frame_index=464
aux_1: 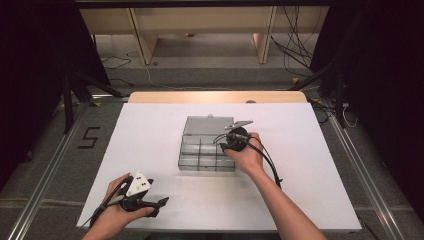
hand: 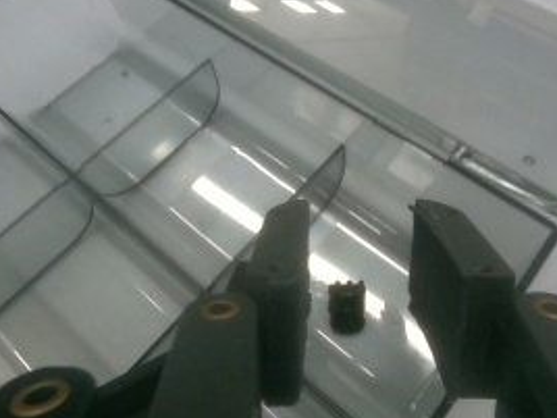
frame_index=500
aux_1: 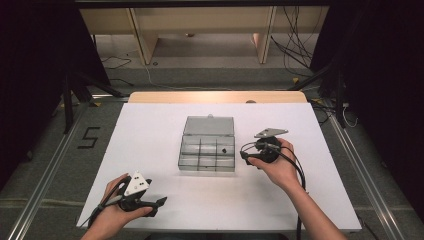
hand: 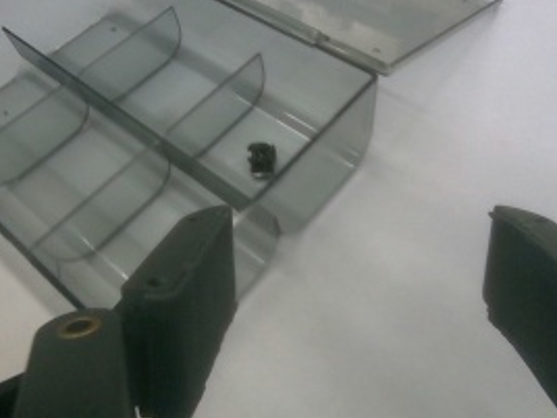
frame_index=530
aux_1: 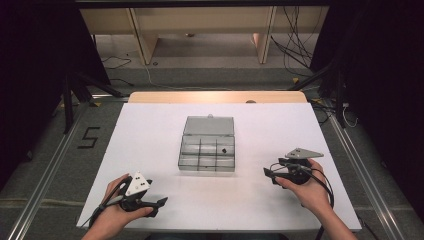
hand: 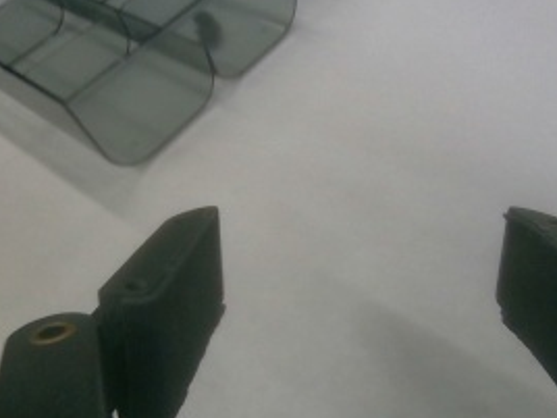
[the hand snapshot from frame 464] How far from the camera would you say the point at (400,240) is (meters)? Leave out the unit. 0.146
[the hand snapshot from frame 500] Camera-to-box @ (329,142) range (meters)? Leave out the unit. 0.160
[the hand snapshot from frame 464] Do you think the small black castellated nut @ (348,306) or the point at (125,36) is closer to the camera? small black castellated nut @ (348,306)
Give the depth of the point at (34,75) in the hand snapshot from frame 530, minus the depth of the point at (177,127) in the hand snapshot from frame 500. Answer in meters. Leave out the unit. 0.057
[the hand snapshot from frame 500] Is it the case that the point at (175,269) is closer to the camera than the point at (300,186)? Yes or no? yes
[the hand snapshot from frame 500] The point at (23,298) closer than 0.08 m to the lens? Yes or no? no
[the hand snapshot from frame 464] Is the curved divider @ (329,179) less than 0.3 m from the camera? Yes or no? yes
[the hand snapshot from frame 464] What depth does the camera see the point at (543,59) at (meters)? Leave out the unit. 0.173
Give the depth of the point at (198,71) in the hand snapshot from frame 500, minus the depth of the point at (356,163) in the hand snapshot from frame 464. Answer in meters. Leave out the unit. 0.078
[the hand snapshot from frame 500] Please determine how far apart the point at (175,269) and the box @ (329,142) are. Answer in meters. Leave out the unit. 0.099
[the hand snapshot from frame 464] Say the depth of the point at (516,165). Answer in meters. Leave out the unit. 0.154
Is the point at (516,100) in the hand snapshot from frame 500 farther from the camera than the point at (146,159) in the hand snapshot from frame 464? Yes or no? yes
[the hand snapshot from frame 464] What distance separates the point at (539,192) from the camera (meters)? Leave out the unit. 0.146
